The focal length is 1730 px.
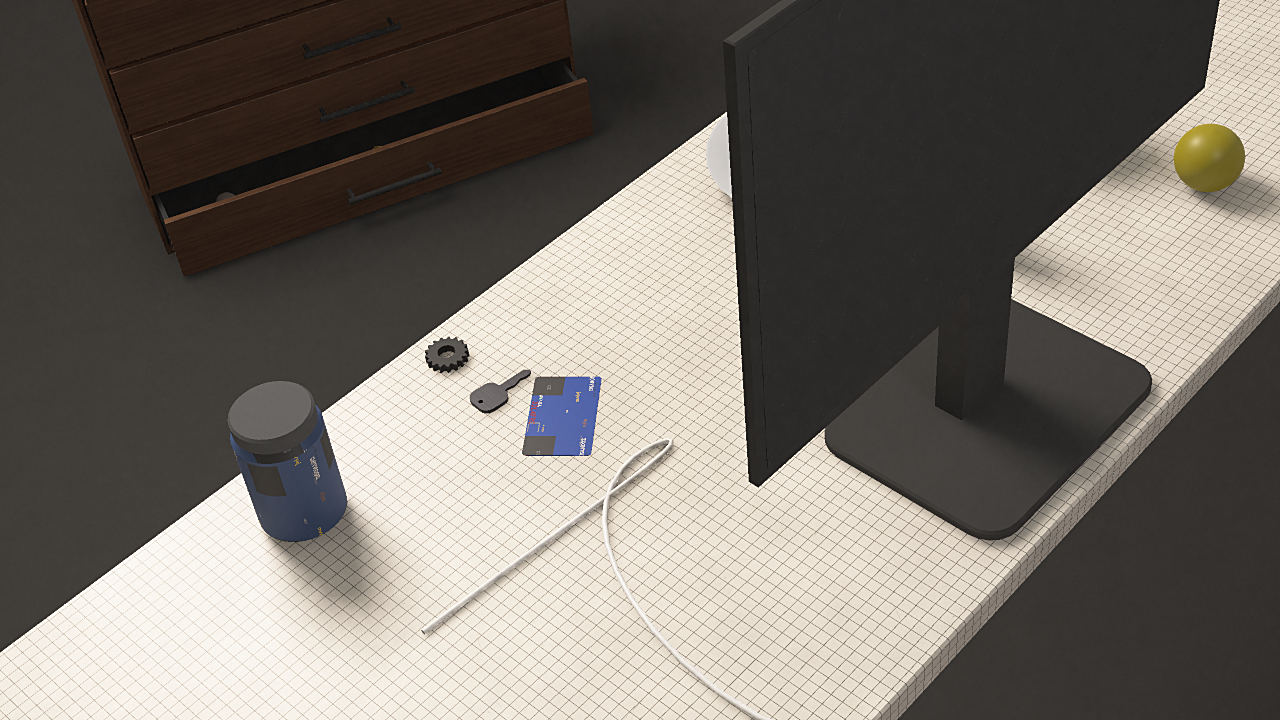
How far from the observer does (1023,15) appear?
3.508 feet

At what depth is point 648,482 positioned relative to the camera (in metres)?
1.300

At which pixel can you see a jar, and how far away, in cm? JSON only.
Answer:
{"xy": [287, 461], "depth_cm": 122.1}

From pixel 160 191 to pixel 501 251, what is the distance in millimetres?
574

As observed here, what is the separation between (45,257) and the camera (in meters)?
2.995

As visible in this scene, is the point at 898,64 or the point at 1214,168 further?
the point at 1214,168

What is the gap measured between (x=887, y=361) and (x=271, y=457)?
436mm

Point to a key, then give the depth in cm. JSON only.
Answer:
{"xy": [495, 393], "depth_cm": 137.7}

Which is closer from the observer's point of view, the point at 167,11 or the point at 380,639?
the point at 380,639

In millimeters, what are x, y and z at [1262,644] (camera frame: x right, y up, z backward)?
(798, -365, -2215)

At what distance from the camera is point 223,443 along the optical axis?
2.632 m

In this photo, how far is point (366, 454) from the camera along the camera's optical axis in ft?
4.415

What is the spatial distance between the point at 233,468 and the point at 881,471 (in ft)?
5.043

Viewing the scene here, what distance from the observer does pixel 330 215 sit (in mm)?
2966

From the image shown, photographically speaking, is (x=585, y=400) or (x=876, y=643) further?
(x=585, y=400)

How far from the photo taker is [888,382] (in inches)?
52.78

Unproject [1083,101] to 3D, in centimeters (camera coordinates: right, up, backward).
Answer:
(30.5, 17.8, -119.0)

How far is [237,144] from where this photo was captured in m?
2.884

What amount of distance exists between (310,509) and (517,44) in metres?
1.863
